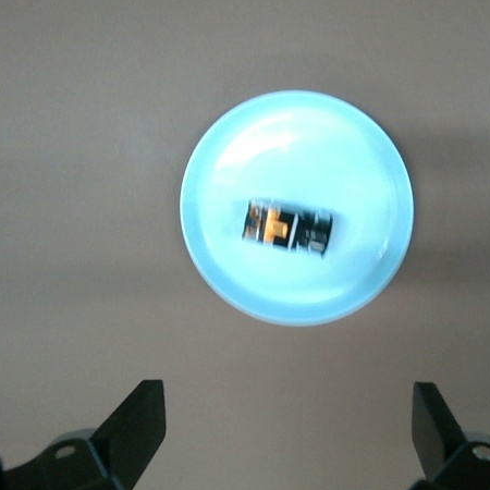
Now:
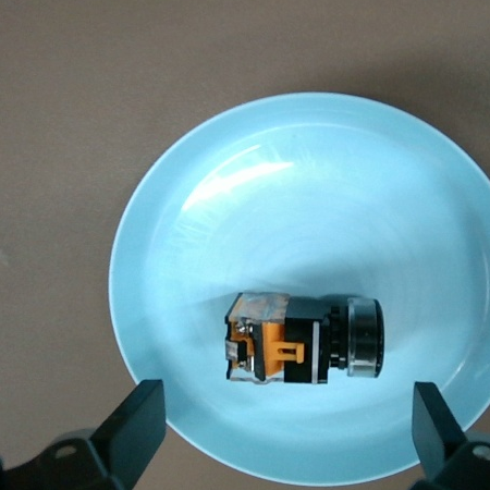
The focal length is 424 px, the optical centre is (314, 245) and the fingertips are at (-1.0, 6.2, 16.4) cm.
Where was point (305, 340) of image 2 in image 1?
[288, 223]
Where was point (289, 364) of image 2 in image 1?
[277, 237]
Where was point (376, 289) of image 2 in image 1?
[333, 208]
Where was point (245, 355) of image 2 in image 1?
[254, 225]
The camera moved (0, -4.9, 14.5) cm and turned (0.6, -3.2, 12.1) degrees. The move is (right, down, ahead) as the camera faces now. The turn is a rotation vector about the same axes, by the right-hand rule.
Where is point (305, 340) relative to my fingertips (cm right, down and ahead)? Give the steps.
Match in image 1: (288, 223)
Lens distortion: small
Without the rotation = (288, 223) rotated by (-0.6, 3.2, -12.1) degrees = (308, 231)
Shift in y = 231 − 340 = -109 px
Pixels from centre = 231 − 245 = -14 px
Depth = (focal length × move down − pixels from centre × move ahead) ÷ shift = (424 × (-4.9) − (-14) × 14.5) ÷ (-109) = (-2077.6 − (-203)) ÷ (-109) = -1874.6 ÷ (-109) = 17.2 cm
Right of the camera = (x − centre x) × depth ÷ focal length = (305 − 314) × 17.2 ÷ 424 = -0.4 cm
Down from the camera = (y − centre y) × depth ÷ focal length = (340 − 245) × 17.2 ÷ 424 = 3.9 cm
Offset = (right, down, depth) − fingertips = (-0.4, 3.9, 17.2) − (-1.0, 6.2, 16.4) = (0.6, -2.3, 0.8) cm
Between the fingers? no
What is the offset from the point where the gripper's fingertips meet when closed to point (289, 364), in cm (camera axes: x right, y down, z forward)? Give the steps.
Match in image 1: (277, 237)
Lens distortion: small
Without the rotation = (277, 237) rotated by (-0.6, 3.2, -12.1) degrees = (300, 247)
Shift in y = 247 − 364 = -117 px
Pixels from centre = 247 − 245 = 2 px
Depth = (focal length × move down − pixels from centre × move ahead) ÷ shift = (424 × (-4.9) − 2 × 14.5) ÷ (-117) = (-2077.6 − 29) ÷ (-117) = -2106.6 ÷ (-117) = 18.0 cm
Right of the camera = (x − centre x) × depth ÷ focal length = (289 − 314) × 18.0 ÷ 424 = -1.1 cm
Down from the camera = (y − centre y) × depth ÷ focal length = (364 − 245) × 18.0 ÷ 424 = 5.1 cm
Offset = (right, down, depth) − fingertips = (-1.1, 5.1, 18.0) − (-1.0, 6.2, 16.4) = (-0.1, -1.1, 1.6) cm
Between the fingers? no
